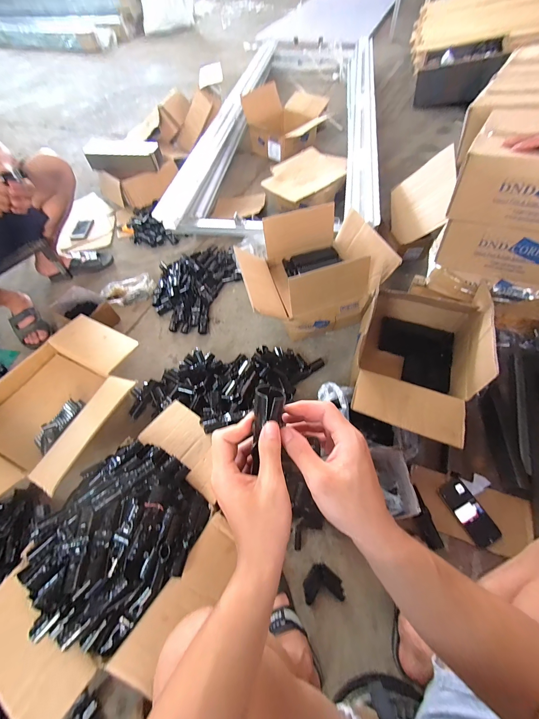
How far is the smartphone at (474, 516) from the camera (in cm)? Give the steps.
Edges: (445, 482), (493, 544)
Physical size parallel to the image plane ≈ 19.2 cm
Size in pixels = √((493 - 445)² + (544 - 482)²) = 78 px
Focal length ≈ 280 px
Depth = focal length × physical size / size in pixels = 280 × 19.2 / 78 = 68.9 cm
